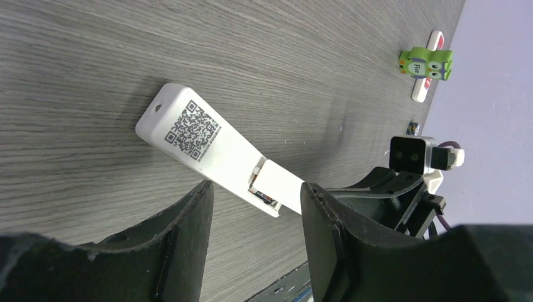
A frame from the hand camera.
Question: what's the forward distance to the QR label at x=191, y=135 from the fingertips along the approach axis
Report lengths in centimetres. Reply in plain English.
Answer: I'd say 2.1 cm.

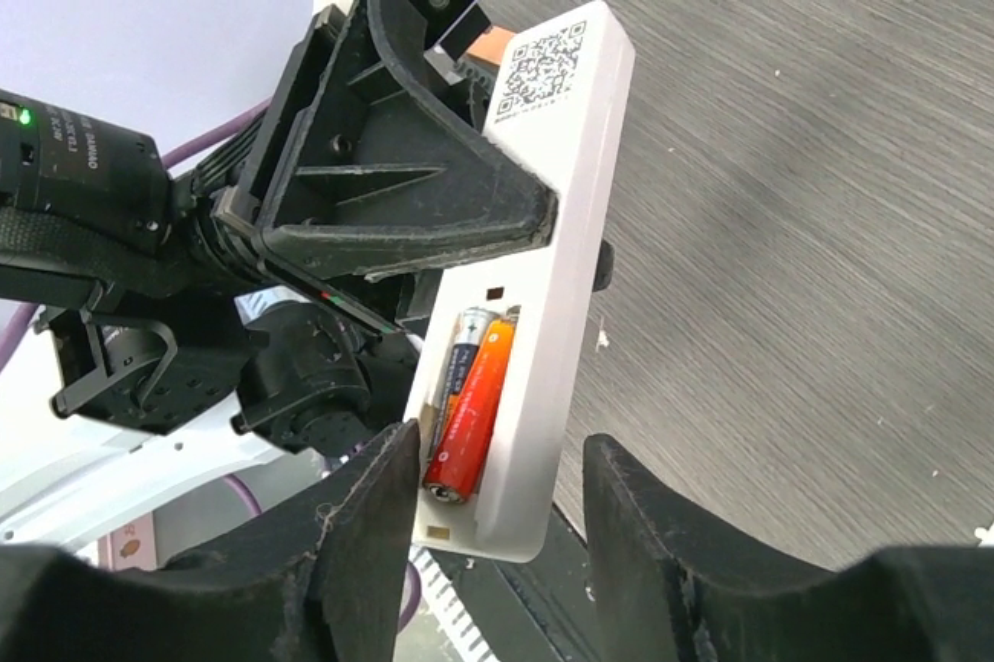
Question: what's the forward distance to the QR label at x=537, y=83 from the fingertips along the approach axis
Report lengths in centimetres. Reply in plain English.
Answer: I'd say 9.3 cm.

